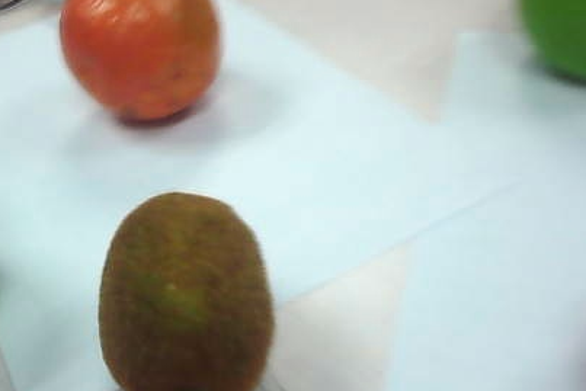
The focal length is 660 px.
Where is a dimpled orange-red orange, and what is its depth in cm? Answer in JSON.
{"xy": [140, 25], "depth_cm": 28.6}
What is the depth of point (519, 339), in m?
0.213
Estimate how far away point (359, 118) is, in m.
0.314
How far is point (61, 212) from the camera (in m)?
0.293
